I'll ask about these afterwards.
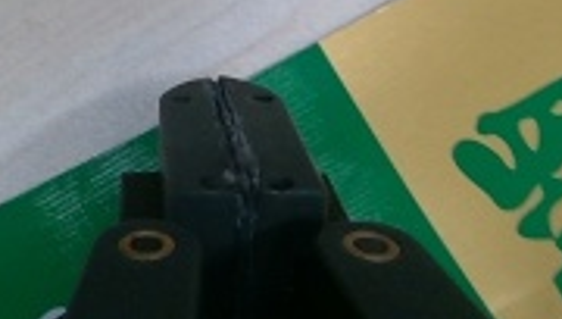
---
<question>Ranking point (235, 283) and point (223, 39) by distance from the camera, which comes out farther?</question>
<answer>I'd go with point (223, 39).</answer>
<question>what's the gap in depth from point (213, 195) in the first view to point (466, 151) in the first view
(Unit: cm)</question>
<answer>Around 4.5 centimetres, I think.</answer>
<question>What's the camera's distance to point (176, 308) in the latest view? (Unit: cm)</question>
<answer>It's roughly 6.3 centimetres from the lens.</answer>
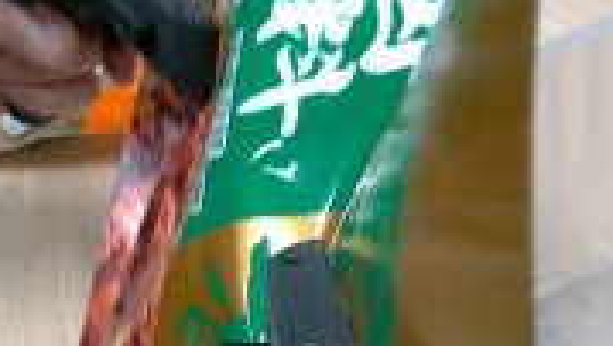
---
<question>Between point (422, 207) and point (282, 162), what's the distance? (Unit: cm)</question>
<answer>It's about 8.2 centimetres.</answer>
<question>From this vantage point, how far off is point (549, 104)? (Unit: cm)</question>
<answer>Maybe 24.0 centimetres.</answer>
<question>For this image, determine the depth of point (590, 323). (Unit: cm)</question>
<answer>It's about 25.6 centimetres away.</answer>
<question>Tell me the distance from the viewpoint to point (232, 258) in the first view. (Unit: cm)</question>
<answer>I'd estimate 7.9 centimetres.</answer>
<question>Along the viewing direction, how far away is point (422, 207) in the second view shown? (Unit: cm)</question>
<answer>About 6.8 centimetres.</answer>
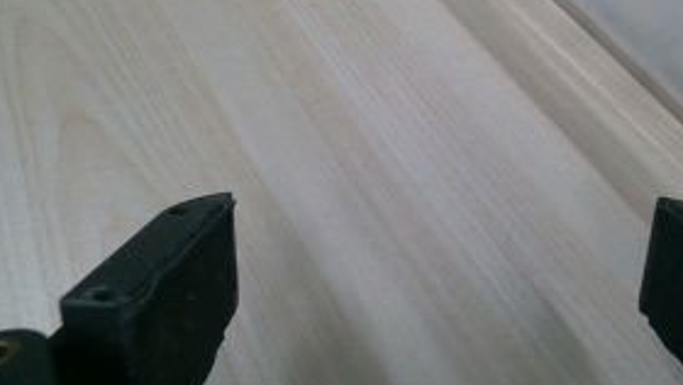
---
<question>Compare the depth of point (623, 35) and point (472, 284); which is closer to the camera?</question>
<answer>It looks like point (472, 284) is nearer.</answer>
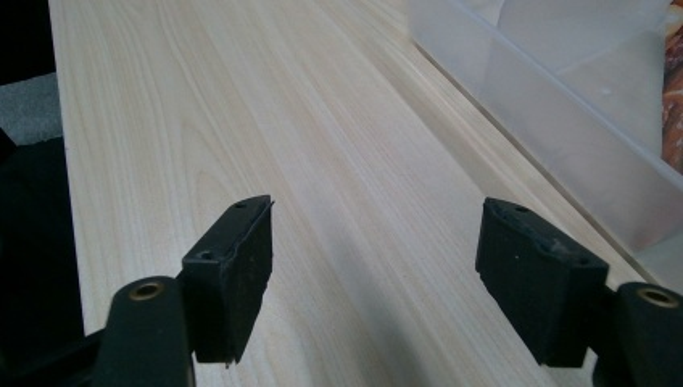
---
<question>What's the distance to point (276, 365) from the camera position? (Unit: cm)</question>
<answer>It's roughly 13.3 centimetres from the lens.</answer>
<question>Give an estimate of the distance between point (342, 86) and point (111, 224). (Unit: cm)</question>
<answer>Around 14.4 centimetres, point to point.</answer>
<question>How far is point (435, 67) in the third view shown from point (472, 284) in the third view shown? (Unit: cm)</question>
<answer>Just about 6.5 centimetres.</answer>
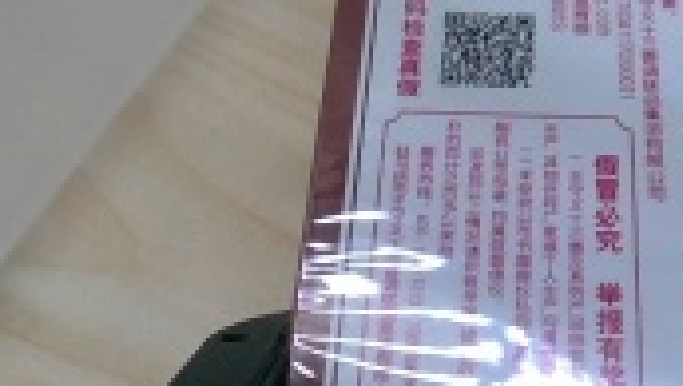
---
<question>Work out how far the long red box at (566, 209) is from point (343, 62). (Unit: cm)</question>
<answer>Straight line: 3.0 centimetres.</answer>
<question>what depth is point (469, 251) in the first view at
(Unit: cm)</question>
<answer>Close to 11.6 centimetres.</answer>
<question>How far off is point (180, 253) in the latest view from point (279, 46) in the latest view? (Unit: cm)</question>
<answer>Best guess: 3.9 centimetres.</answer>
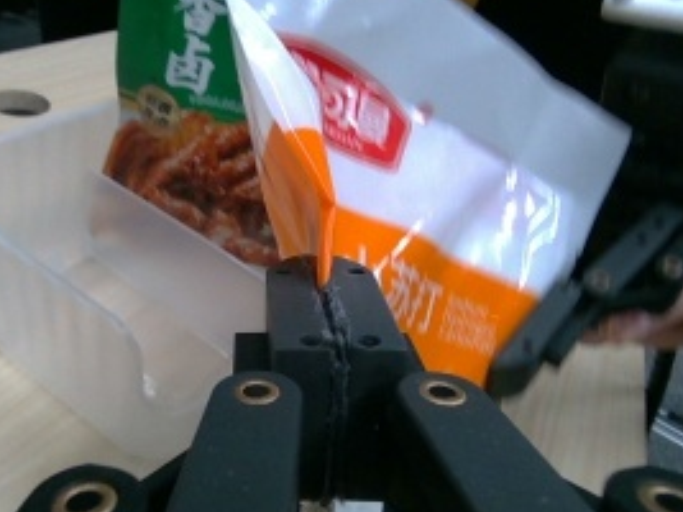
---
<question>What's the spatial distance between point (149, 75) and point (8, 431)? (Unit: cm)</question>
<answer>approx 18.2 centimetres</answer>
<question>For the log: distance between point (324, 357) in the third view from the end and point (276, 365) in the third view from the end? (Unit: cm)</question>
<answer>Looks like 1.9 centimetres.</answer>
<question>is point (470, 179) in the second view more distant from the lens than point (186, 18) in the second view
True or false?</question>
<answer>False.</answer>
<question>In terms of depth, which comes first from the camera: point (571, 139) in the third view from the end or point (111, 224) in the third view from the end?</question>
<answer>Point (571, 139) in the third view from the end sits closer.</answer>
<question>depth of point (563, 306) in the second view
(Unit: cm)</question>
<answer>I'd say 26.4 centimetres.</answer>
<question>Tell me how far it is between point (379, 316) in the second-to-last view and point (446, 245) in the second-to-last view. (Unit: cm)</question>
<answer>My estimate is 1.0 centimetres.</answer>
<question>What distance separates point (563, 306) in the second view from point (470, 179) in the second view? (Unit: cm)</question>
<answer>22.2 centimetres</answer>
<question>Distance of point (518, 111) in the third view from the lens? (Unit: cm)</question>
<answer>14.4 centimetres from the camera.</answer>
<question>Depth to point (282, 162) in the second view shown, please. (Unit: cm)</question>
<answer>Roughly 14.8 centimetres from the viewpoint.</answer>
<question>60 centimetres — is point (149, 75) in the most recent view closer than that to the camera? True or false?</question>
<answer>True.</answer>
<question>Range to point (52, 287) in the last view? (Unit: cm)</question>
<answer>Close to 19.3 centimetres.</answer>
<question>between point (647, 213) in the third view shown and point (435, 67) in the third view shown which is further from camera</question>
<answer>Farther: point (435, 67) in the third view shown</answer>
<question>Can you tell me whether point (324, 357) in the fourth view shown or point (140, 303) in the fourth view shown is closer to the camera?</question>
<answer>Point (140, 303) in the fourth view shown is closer to the camera.</answer>
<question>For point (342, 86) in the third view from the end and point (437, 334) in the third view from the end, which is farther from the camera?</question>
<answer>The farther one is point (342, 86) in the third view from the end.</answer>
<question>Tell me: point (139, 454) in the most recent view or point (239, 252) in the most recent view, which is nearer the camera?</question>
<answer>Point (139, 454) in the most recent view.</answer>
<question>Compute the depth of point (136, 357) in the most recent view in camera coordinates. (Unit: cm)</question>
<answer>It's about 19.0 centimetres away.</answer>
